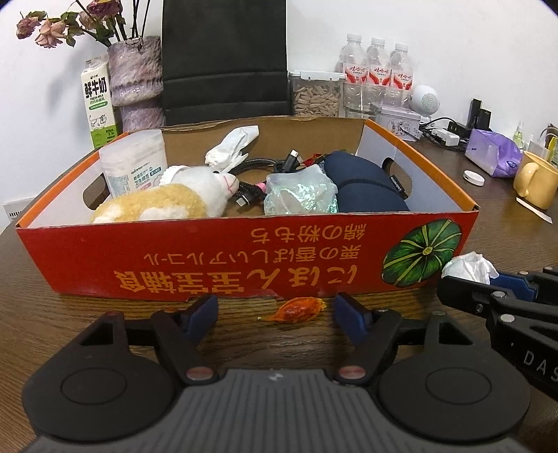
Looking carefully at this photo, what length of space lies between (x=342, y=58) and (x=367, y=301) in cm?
54.3

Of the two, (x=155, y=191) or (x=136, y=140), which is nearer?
(x=155, y=191)

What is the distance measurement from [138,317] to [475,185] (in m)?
0.468

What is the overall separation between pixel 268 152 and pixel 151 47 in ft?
1.252

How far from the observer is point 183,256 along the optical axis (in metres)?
0.135

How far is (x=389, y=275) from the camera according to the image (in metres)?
0.158

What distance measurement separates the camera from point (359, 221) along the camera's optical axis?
127 mm

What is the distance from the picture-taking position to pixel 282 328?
0.152m

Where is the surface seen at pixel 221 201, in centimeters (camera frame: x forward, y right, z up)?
(21.6, -4.7, 2.6)

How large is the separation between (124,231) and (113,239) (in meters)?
0.011

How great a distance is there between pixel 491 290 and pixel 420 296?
0.215 feet

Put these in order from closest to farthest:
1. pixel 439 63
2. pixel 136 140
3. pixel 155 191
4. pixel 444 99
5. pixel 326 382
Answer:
pixel 326 382 < pixel 155 191 < pixel 136 140 < pixel 439 63 < pixel 444 99

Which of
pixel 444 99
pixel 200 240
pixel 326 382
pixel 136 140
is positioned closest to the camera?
pixel 326 382

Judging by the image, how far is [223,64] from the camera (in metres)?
0.423

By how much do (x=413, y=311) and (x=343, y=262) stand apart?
0.070 metres

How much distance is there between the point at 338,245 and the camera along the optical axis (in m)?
0.137

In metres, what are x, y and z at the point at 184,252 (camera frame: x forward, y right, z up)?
(0.133, -0.049, -0.010)

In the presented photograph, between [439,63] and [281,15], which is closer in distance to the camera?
[281,15]

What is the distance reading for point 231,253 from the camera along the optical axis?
13.5 cm

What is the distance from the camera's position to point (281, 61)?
418 millimetres

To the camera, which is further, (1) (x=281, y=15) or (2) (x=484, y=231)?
(1) (x=281, y=15)

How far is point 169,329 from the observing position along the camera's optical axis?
0.081 meters

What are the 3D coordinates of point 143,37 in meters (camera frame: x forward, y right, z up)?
(0.367, -0.273, 0.400)
